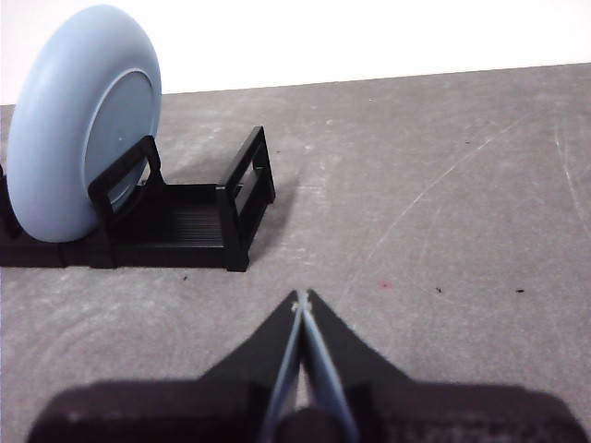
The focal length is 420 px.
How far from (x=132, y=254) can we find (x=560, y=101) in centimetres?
54.8

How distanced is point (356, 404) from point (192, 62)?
799 mm

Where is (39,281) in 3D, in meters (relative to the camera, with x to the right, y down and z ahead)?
(-0.221, 0.052, 0.351)

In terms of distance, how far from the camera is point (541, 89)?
1.941 feet

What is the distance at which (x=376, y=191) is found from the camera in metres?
0.412

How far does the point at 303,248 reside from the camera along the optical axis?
1.151ft

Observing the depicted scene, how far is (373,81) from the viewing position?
0.714 meters

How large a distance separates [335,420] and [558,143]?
473 millimetres

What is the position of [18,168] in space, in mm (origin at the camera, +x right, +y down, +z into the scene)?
(-181, -33, 265)

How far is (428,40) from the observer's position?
0.695 m

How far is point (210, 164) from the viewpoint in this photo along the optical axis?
0.513 metres

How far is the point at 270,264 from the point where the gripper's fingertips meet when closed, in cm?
20.7

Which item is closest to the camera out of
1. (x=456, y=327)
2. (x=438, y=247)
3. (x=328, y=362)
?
(x=328, y=362)

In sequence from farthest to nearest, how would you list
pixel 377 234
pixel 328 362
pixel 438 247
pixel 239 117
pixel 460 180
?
pixel 239 117 > pixel 460 180 > pixel 377 234 > pixel 438 247 > pixel 328 362

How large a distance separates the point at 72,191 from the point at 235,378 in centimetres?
27.6

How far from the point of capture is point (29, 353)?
28.4cm

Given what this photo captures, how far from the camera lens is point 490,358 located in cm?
24.3

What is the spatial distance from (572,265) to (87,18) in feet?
1.229

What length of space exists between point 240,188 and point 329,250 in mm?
102

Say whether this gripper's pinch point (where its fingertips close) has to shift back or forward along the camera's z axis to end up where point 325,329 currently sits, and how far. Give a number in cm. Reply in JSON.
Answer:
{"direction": "back", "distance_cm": 3.3}

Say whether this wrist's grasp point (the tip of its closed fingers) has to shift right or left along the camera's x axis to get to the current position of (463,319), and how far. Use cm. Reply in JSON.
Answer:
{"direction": "right", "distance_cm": 10.3}

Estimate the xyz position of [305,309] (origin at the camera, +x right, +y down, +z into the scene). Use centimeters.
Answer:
(0.1, 2.4, 11.2)

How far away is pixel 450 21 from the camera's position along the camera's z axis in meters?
0.677

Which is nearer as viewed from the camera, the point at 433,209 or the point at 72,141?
the point at 72,141

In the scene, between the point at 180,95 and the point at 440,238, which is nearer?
the point at 440,238

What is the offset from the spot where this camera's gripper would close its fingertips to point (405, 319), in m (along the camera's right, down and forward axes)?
(0.068, 0.039, 0.140)

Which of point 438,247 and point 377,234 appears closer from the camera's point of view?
point 438,247
